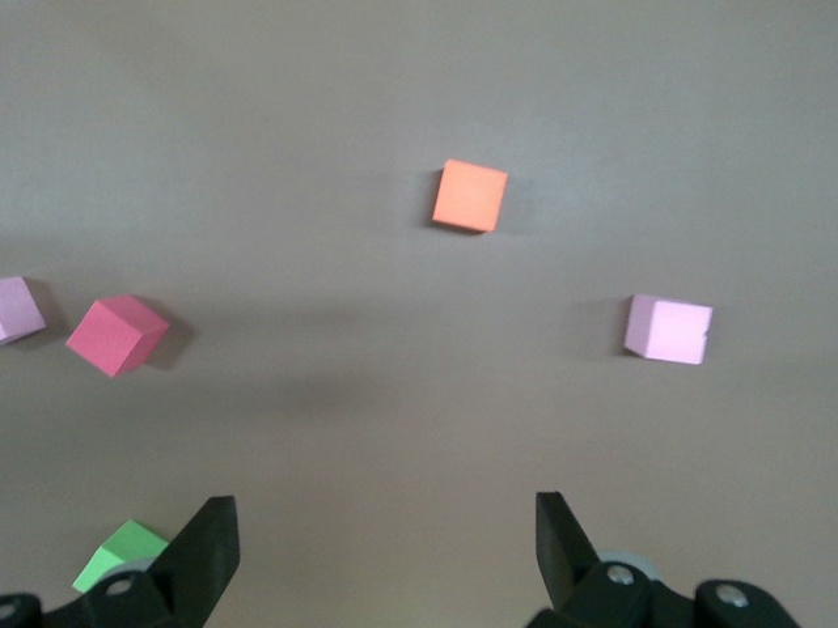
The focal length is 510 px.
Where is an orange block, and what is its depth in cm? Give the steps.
Pixel: (469, 196)
Opposite edges: (440, 189), (501, 203)
Size in the image = sqrt((501 - 440)**2 + (203 - 189)**2) = 63 px
Actual size ~ 6.3 cm
Distance = focal length * actual size / size in the image = 510 * 6.3 / 63 = 51.0 cm
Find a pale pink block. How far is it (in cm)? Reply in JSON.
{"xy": [21, 319], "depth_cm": 54.5}
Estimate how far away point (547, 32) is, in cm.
53.6
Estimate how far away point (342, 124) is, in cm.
55.1
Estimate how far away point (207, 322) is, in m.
0.59
